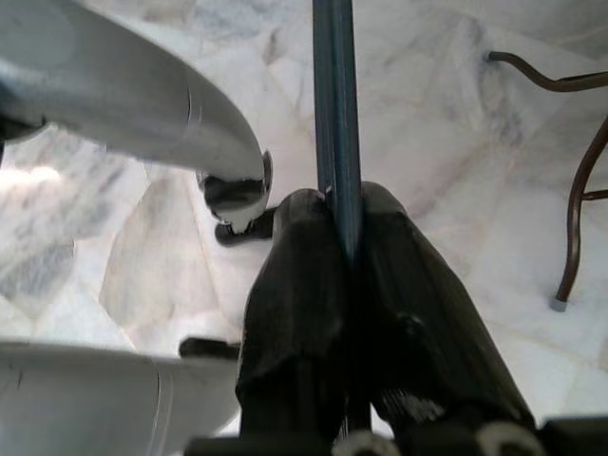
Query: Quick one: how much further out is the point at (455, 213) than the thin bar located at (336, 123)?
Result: 0.767 metres
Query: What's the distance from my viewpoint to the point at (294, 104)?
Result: 0.969 metres
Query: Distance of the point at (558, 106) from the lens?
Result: 0.890 metres
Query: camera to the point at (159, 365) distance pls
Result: 0.303 metres
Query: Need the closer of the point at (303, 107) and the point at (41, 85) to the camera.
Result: the point at (41, 85)
